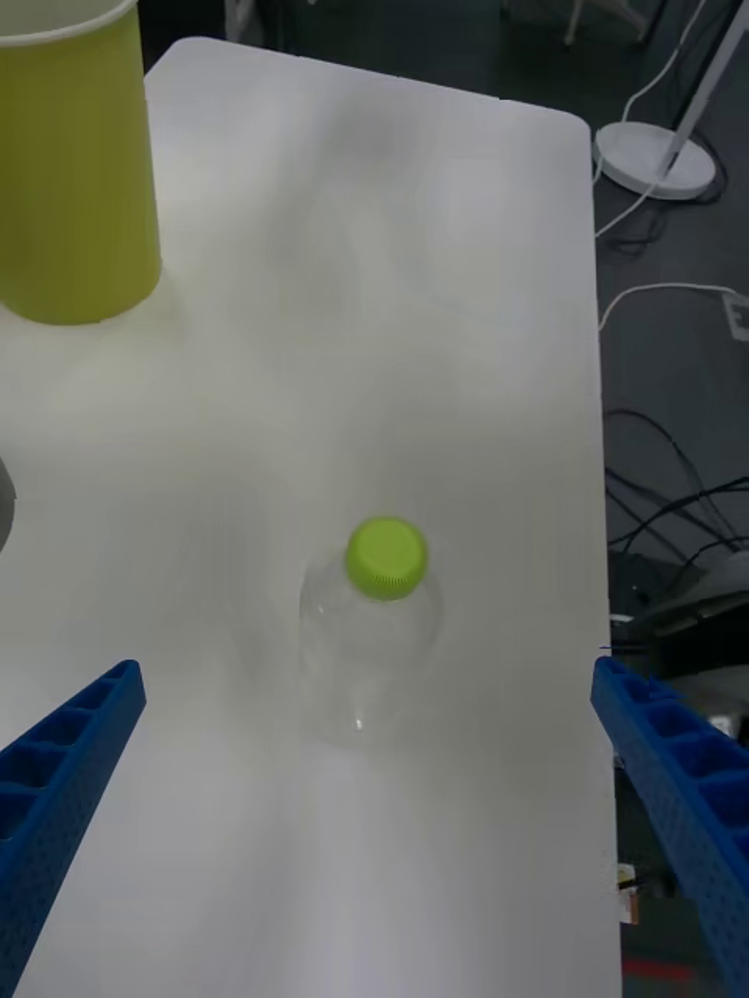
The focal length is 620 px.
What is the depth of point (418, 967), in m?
0.33
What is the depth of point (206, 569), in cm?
44.1
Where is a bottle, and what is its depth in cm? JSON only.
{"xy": [365, 629], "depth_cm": 24.5}
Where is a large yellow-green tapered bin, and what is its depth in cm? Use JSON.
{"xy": [77, 175], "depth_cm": 44.3}
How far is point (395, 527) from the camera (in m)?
0.23
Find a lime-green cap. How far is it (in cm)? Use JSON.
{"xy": [383, 559], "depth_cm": 22.7}
